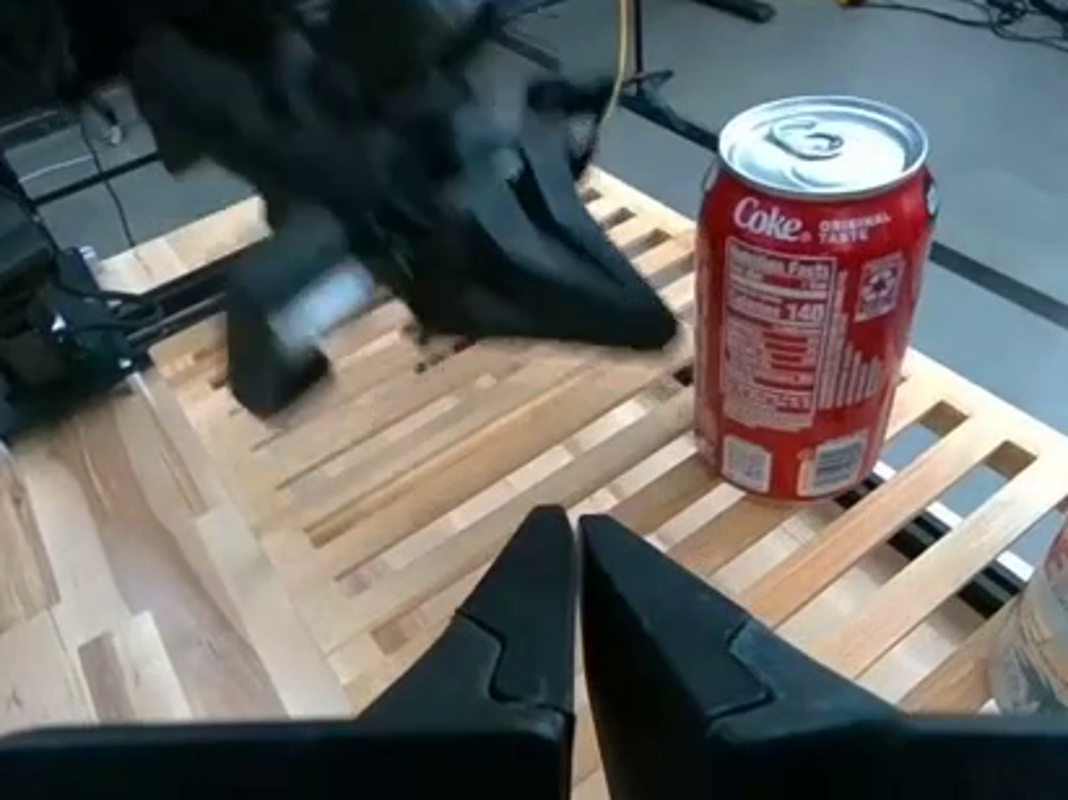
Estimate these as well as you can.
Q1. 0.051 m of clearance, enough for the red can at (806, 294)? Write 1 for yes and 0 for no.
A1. 0

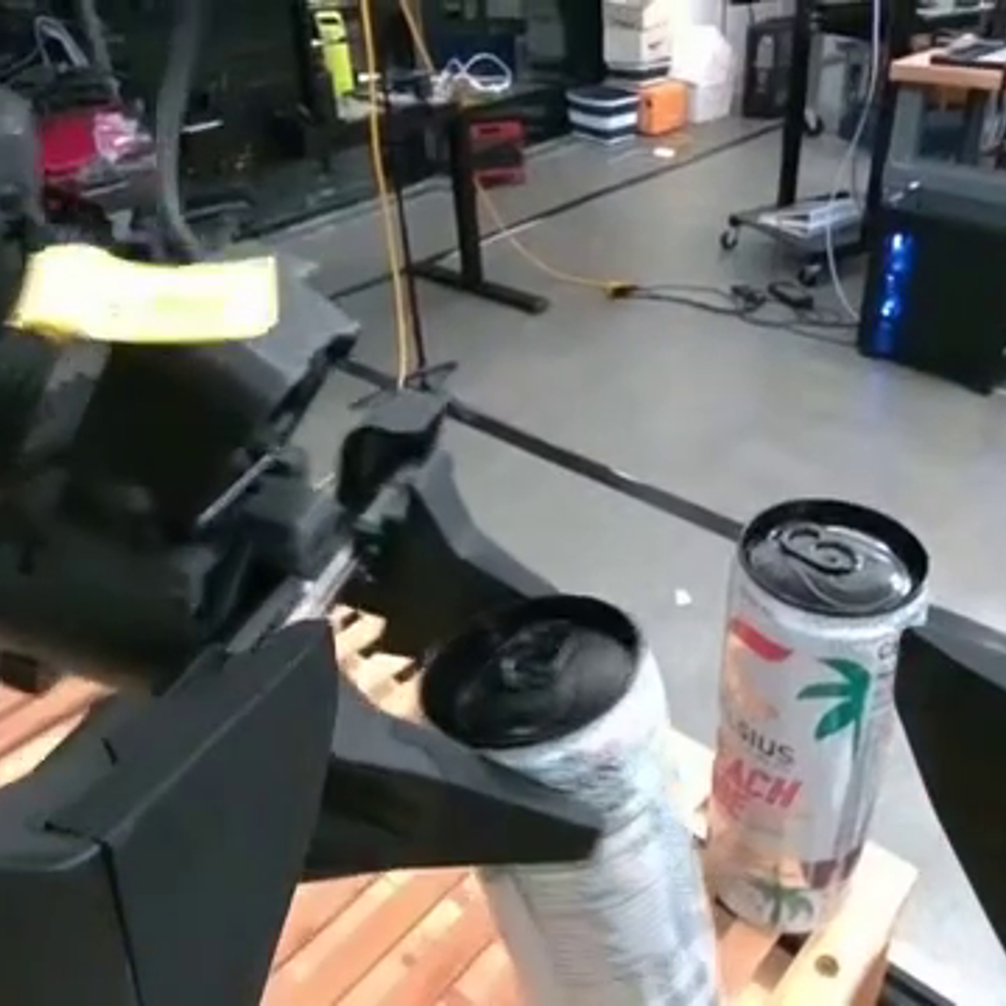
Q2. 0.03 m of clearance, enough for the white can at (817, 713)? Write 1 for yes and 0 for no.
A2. 0

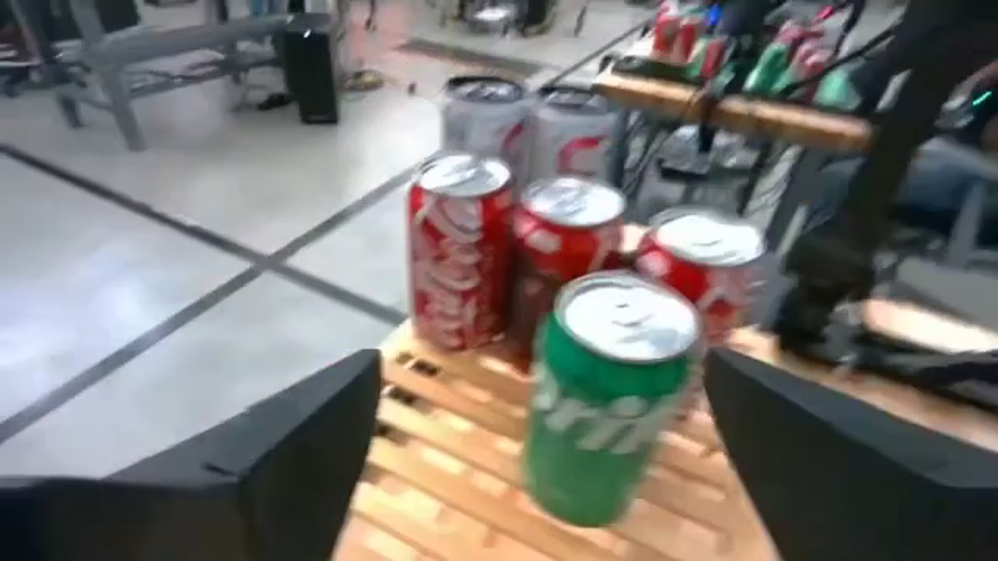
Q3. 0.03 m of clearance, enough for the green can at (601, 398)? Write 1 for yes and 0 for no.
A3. 0

